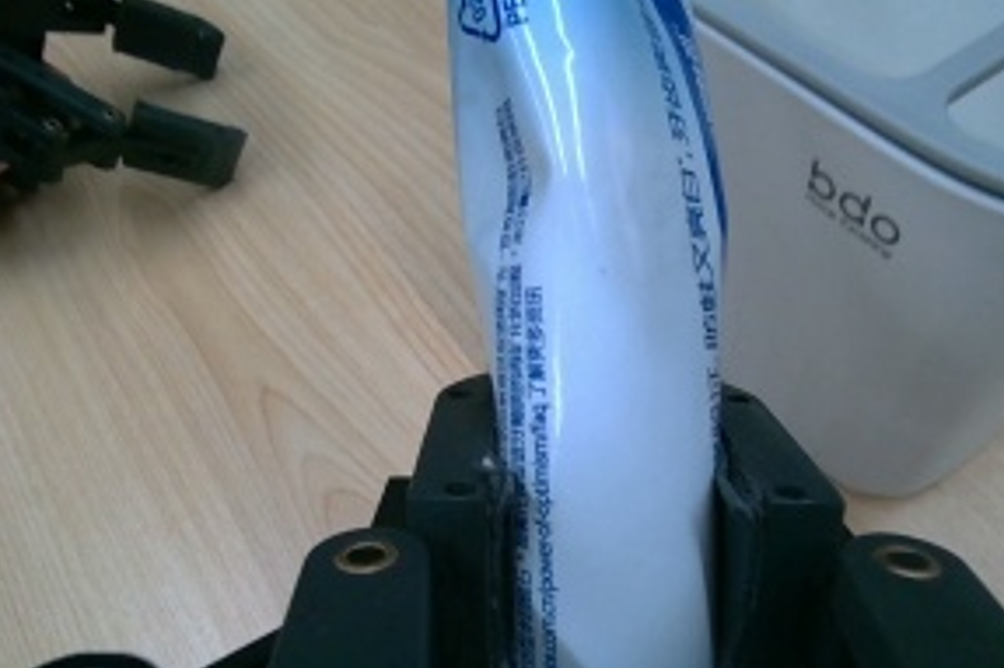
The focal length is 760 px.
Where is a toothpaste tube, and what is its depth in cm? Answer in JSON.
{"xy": [589, 190], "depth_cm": 7.8}
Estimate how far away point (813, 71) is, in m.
0.122
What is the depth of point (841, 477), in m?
0.199
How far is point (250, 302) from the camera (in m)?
0.263
